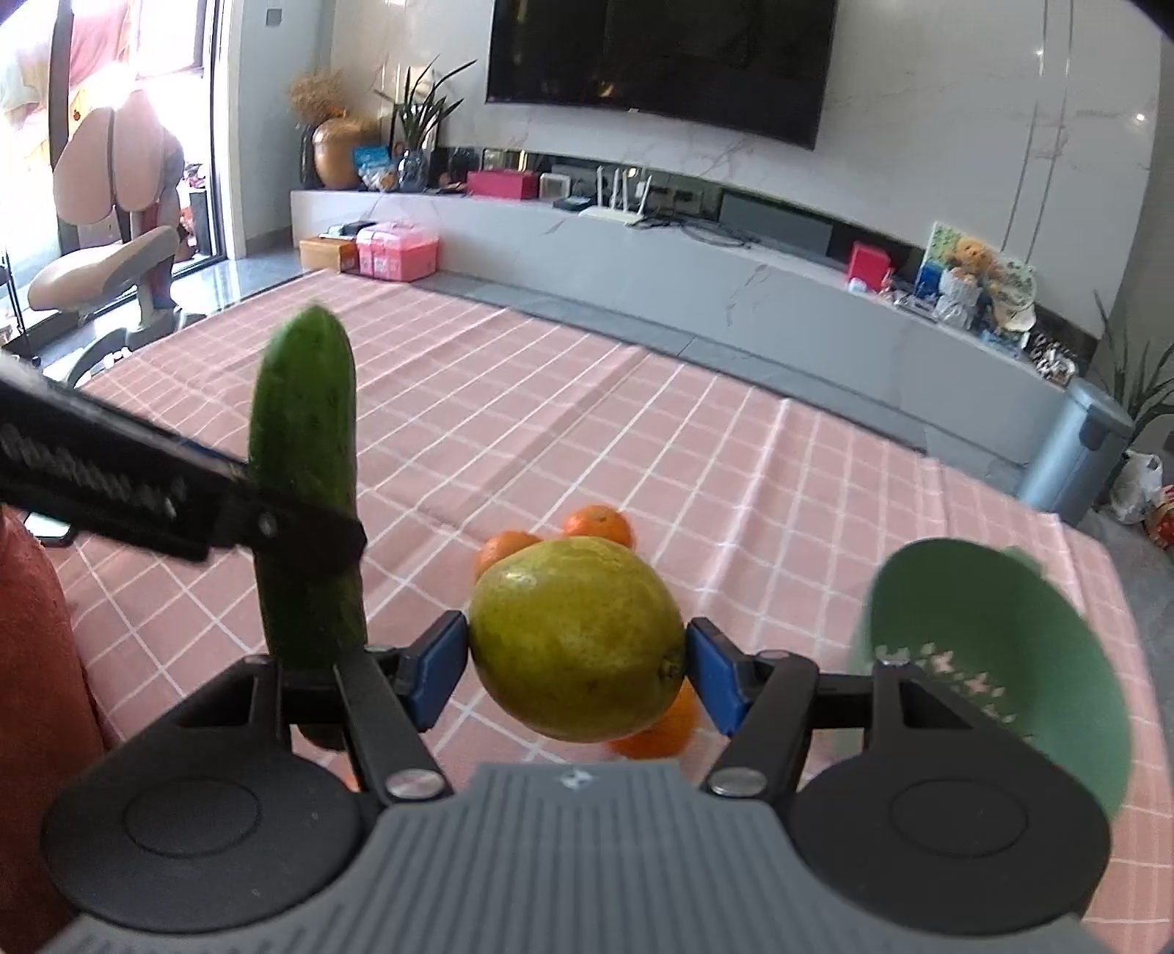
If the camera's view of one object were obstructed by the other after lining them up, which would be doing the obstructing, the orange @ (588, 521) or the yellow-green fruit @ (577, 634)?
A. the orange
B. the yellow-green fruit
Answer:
B.
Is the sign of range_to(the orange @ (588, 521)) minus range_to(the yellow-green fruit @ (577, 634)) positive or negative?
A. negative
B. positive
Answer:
B.
